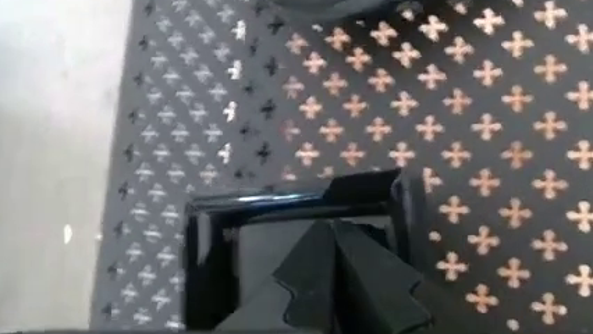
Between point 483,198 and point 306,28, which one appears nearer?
point 483,198

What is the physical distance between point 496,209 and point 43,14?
2.101 meters

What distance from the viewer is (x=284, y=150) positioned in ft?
0.514

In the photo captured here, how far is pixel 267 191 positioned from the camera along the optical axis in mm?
132

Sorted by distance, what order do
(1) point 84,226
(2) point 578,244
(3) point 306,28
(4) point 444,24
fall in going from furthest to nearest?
(1) point 84,226 > (3) point 306,28 > (4) point 444,24 > (2) point 578,244

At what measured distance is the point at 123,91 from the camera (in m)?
0.194

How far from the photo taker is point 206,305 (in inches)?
5.25

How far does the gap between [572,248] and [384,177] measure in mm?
51

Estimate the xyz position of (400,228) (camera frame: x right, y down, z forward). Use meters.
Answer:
(0.027, 0.016, 0.118)

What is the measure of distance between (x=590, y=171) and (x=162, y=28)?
164 mm

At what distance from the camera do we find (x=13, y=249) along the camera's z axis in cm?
165.3

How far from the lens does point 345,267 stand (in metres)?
0.084

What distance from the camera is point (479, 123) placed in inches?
5.10

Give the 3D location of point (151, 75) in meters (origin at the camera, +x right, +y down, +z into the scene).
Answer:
(-0.061, -0.038, 0.189)

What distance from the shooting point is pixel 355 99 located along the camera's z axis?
0.148m

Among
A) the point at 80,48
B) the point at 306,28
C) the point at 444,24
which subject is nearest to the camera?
the point at 444,24

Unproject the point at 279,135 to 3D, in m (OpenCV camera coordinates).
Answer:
(-0.006, -0.011, 0.159)

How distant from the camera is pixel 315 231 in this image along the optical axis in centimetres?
9.8

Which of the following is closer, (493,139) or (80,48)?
(493,139)

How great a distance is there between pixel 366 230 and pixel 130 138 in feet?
0.375

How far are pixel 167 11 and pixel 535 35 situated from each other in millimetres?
141

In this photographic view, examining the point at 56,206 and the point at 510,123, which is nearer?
the point at 510,123

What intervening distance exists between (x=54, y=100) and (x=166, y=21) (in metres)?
1.735
